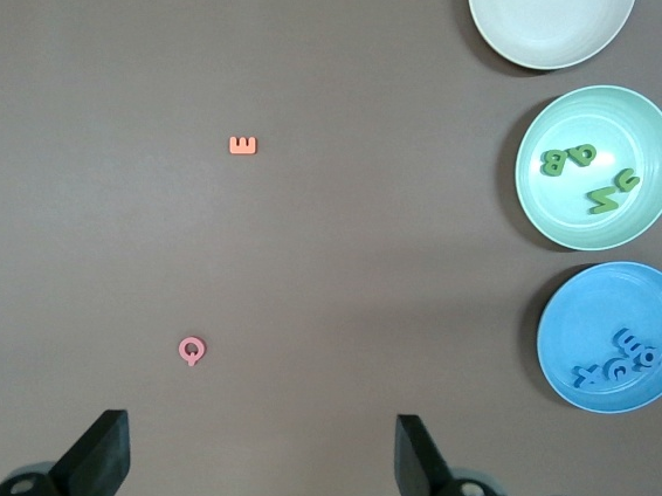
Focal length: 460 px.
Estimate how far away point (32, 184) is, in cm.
57.5
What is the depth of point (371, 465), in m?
0.616
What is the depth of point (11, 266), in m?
0.587
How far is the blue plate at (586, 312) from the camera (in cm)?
60.0
